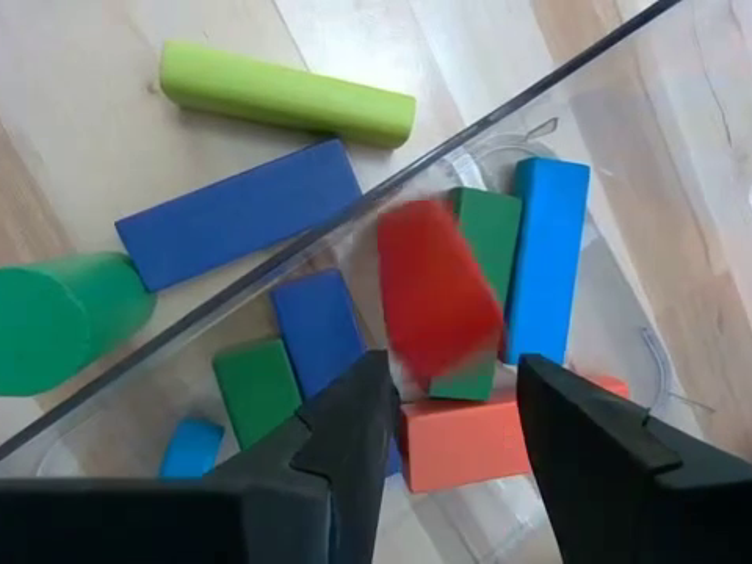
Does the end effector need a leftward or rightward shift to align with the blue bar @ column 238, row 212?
left
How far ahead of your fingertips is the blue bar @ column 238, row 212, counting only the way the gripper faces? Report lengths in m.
0.063
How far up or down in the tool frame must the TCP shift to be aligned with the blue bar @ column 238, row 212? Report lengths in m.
up: 0.020
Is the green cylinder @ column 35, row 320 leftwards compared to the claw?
Yes
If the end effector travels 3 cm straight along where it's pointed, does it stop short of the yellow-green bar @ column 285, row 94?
Yes
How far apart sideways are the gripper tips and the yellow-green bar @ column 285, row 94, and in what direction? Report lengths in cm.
left: 4.9
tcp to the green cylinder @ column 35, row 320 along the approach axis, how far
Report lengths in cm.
0.7
